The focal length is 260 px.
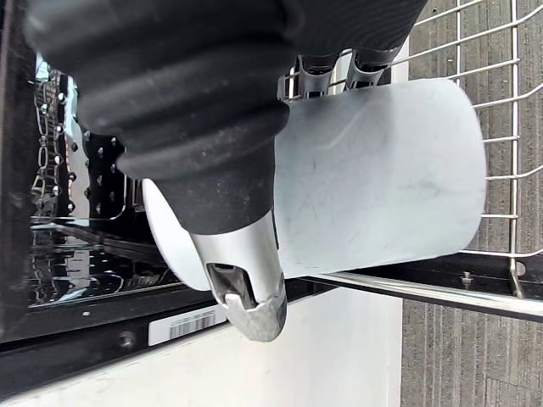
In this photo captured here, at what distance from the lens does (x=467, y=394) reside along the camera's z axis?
45.8 centimetres

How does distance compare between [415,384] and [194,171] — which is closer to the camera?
[194,171]

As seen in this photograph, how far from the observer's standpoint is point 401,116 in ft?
0.294

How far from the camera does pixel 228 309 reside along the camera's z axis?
0.074 m

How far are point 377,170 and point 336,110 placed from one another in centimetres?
2.5

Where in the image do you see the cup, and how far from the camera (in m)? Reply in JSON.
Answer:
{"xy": [381, 179], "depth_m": 0.091}

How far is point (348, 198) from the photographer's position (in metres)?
0.092

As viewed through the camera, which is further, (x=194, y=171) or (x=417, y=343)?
(x=417, y=343)

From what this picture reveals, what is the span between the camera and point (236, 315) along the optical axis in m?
0.074

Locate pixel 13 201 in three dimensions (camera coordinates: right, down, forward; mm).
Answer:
(-95, -4, 96)

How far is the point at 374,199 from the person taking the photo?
9.2cm

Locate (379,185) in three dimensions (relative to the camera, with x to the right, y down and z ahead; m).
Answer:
(0.041, -0.010, 0.091)

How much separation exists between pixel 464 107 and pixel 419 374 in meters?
0.597

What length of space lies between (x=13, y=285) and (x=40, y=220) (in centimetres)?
2.5

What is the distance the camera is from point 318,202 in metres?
0.091

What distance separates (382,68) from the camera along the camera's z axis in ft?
0.388

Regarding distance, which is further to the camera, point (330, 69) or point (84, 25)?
point (330, 69)
